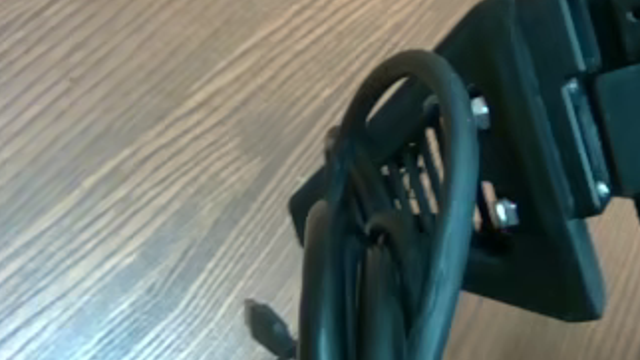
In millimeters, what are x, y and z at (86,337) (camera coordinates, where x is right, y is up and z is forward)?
(-121, -83, 349)

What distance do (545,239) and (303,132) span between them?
330 millimetres

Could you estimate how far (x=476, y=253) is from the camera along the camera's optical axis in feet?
0.446

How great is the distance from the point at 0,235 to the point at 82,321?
2.66 inches

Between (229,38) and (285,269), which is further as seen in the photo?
(229,38)

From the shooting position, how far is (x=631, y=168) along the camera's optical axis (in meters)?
0.123

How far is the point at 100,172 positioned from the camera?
1.320 ft

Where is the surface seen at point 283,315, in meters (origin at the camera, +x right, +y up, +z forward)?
(-0.020, -0.078, 0.374)

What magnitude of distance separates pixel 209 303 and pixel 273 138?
0.401ft

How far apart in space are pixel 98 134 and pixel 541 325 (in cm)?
30.3

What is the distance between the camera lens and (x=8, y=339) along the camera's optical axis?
0.342m

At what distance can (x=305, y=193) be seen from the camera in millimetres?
171

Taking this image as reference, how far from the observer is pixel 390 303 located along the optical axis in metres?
0.082

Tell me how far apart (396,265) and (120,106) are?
371 millimetres

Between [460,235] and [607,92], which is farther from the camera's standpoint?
[607,92]

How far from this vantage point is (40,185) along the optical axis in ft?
1.281

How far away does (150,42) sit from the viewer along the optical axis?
0.461 m

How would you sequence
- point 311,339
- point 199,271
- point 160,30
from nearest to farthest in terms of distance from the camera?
point 311,339 → point 199,271 → point 160,30

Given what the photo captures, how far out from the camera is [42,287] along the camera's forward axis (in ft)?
1.180

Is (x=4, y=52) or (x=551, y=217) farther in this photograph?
(x=4, y=52)

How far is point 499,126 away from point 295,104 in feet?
1.108

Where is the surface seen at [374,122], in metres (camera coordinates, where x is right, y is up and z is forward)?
(0.013, 0.013, 0.147)

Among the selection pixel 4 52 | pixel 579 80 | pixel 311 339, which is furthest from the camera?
pixel 4 52
